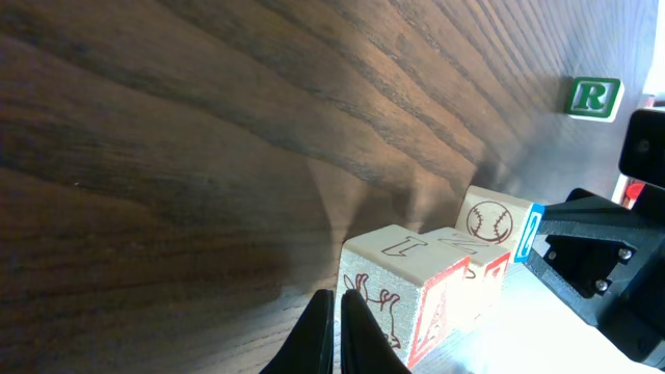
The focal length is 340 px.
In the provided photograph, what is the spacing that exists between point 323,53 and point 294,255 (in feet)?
0.177

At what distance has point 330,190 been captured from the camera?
98mm

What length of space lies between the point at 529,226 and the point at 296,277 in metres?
0.120

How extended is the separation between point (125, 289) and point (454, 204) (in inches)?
5.54

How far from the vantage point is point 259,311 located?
0.091 m

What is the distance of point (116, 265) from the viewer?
6.2 centimetres

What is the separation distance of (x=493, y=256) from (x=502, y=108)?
0.085 metres

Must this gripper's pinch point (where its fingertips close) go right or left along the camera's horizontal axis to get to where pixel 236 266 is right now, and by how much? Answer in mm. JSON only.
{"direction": "left", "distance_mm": 23}

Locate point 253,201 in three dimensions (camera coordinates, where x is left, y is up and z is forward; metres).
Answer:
(0.019, -0.003, 0.080)

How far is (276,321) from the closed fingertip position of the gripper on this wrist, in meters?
0.017

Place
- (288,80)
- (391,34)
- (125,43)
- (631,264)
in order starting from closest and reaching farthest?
1. (125,43)
2. (288,80)
3. (391,34)
4. (631,264)

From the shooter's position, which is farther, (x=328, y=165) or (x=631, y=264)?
(x=631, y=264)

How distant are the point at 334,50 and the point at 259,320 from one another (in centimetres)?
7.4

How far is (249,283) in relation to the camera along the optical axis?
0.086 metres

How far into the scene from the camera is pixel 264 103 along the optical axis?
75mm

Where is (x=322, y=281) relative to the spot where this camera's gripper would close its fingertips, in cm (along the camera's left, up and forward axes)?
(0.3, 0.4, 1.2)

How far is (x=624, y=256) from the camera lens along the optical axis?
0.176 m

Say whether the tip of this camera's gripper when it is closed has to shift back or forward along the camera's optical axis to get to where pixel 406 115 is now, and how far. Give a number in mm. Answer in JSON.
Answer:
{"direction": "forward", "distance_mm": 20}

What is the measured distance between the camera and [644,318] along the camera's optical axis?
17.3 centimetres

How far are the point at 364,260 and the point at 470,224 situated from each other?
88mm

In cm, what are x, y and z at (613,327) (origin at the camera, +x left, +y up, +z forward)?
(-15.0, -7.6, 18.0)

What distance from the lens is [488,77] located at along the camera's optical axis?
0.154 metres

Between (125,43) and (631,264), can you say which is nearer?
(125,43)

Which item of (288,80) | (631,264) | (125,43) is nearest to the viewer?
(125,43)

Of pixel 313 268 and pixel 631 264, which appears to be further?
pixel 631 264

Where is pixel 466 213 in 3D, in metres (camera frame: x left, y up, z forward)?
(-0.065, -0.013, 0.168)

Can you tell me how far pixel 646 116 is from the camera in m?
0.192
